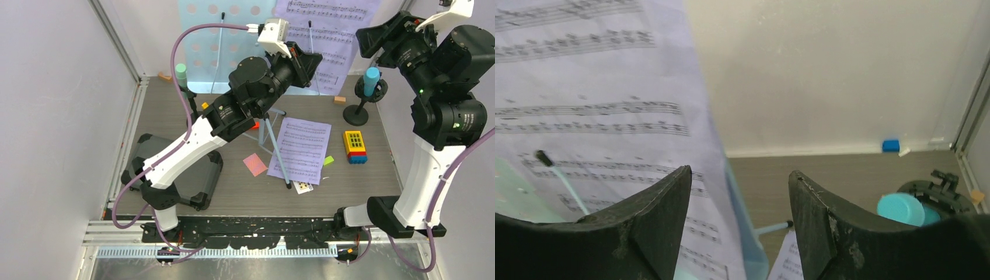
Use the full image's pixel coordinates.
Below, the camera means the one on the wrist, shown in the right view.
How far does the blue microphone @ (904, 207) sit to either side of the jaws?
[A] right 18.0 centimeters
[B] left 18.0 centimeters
[A]
